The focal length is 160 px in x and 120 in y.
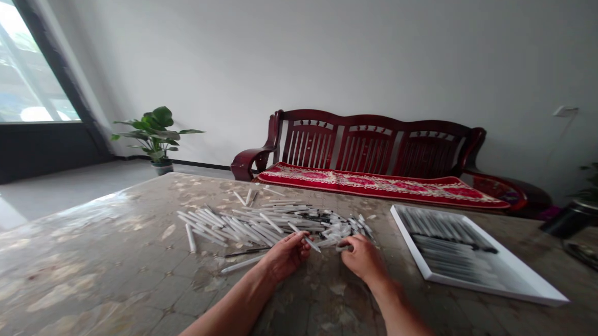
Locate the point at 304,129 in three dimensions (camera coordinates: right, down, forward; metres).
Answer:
(0.053, -0.443, 1.407)

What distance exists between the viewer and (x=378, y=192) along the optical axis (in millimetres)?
968

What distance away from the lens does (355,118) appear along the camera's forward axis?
133.1 centimetres

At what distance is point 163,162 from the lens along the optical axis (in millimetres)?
1764

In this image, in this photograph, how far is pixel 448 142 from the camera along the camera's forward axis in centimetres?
127.4

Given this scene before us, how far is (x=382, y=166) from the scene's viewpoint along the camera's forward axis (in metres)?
1.389

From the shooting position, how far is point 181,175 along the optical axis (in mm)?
804

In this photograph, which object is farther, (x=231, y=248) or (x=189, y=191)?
(x=189, y=191)

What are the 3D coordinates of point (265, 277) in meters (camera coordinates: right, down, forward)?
(-0.059, 0.265, 0.295)

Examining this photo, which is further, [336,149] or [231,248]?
[336,149]

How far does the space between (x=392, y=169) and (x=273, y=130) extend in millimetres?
1159

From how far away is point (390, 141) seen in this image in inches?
52.81

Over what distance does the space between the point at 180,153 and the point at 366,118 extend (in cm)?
187.4

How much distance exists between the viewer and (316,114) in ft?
4.467

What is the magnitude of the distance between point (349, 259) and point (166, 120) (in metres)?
1.999

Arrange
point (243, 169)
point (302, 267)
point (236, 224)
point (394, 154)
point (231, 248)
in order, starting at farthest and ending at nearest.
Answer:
point (394, 154)
point (243, 169)
point (236, 224)
point (231, 248)
point (302, 267)

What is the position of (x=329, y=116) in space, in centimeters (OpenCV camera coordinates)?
(25.9, -57.7, 135.4)

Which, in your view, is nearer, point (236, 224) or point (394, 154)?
point (236, 224)

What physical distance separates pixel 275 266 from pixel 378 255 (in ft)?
0.709

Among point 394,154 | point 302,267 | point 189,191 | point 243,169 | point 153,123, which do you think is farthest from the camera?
point 153,123

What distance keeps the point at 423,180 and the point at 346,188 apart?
0.857 m

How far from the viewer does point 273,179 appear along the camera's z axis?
1.075m

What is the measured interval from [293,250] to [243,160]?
80.3 cm
